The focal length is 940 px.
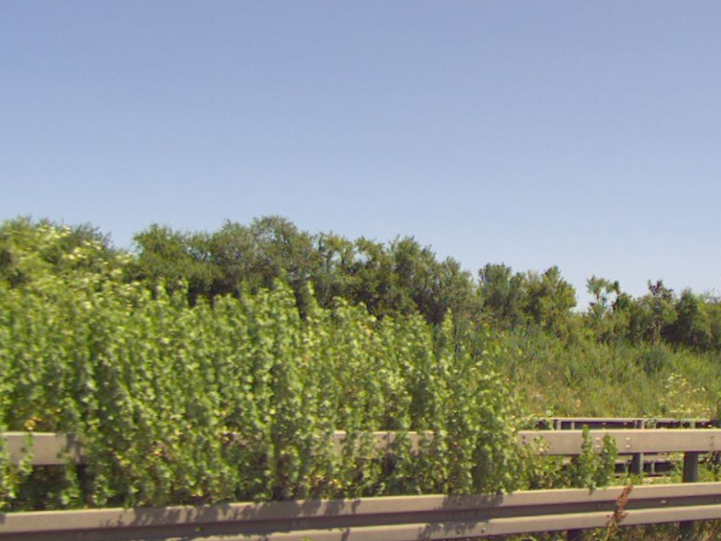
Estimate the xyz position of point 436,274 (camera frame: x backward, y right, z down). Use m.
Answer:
(-38.22, 3.10, 0.16)

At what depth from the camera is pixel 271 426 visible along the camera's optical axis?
19.2ft

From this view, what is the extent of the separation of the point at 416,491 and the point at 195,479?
5.17ft

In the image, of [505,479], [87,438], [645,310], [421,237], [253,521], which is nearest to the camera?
[87,438]

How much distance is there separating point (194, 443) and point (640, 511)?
380 cm

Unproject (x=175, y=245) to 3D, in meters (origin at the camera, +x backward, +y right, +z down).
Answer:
(-33.34, -6.47, -0.77)

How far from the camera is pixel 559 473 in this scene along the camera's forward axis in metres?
7.61

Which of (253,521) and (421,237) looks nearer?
(253,521)

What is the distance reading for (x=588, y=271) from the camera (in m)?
44.7

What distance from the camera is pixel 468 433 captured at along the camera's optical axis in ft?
21.6

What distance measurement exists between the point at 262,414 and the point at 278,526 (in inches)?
27.5

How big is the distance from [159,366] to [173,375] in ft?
0.54

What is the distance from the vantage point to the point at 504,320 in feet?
134

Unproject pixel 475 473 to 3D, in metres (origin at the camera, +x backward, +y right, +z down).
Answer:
(-6.52, 0.82, 1.38)

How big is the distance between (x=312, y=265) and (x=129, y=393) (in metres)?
30.2

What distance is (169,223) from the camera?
33578mm

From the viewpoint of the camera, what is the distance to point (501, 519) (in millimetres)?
6663

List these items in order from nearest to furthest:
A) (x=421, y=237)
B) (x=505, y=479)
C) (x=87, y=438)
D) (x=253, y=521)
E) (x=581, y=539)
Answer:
(x=87, y=438) < (x=253, y=521) < (x=505, y=479) < (x=581, y=539) < (x=421, y=237)

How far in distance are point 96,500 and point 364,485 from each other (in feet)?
6.63

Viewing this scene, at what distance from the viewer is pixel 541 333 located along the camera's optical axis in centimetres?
4098

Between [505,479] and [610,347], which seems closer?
[505,479]

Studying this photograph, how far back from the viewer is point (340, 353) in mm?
6507
